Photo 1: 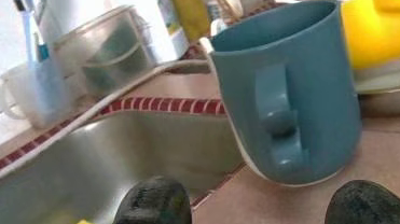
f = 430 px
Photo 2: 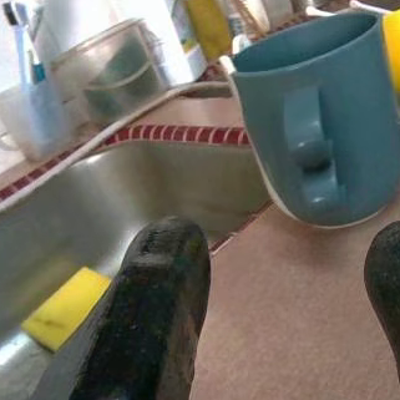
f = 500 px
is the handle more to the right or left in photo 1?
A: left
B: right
B
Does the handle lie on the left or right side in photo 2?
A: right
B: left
A
